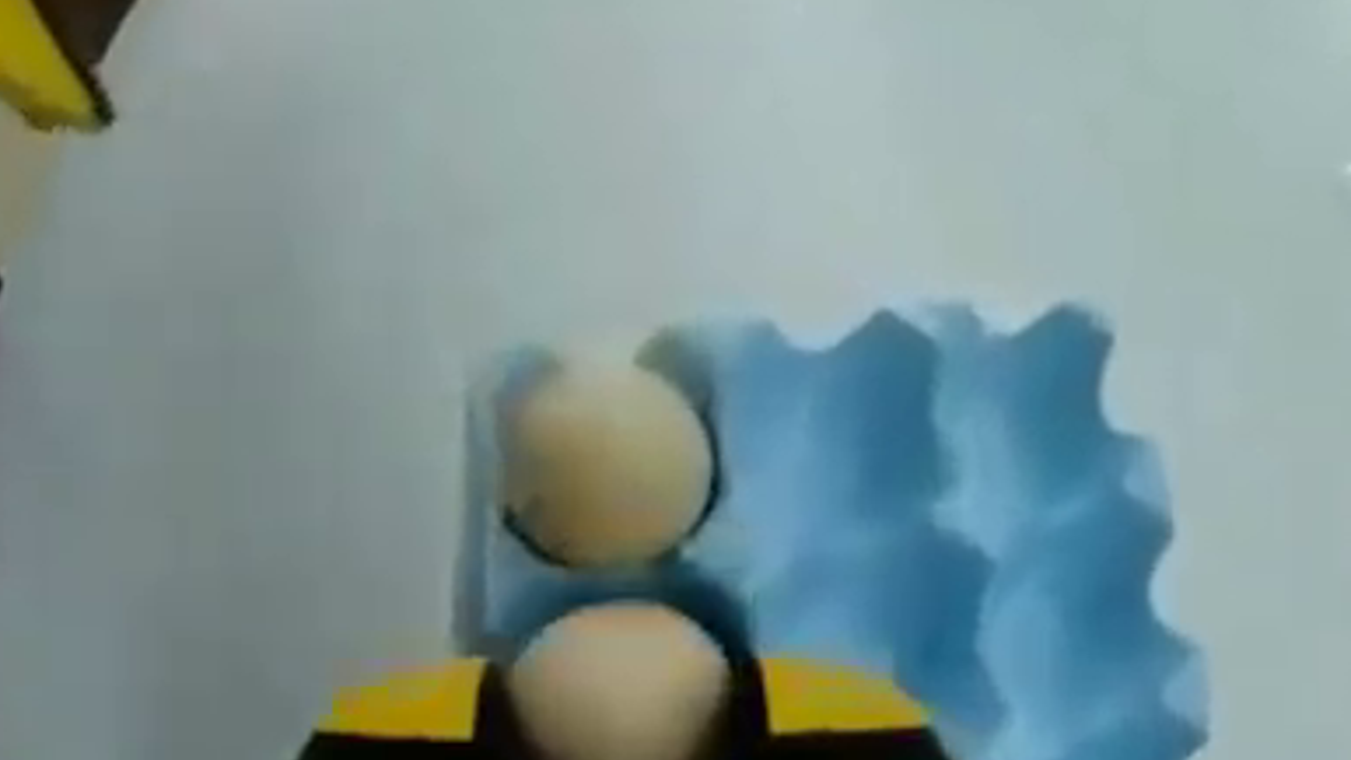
Operator: how far away is the seated egg from the camera in this shot
(Unit: meters)
Robot: 0.124 metres.
Operator: how wide the seated egg is? (Unit: meters)
Robot: 0.040 metres.
Operator: Depth estimate for the blue tray, please. (Unit: meters)
Robot: 0.132 metres.
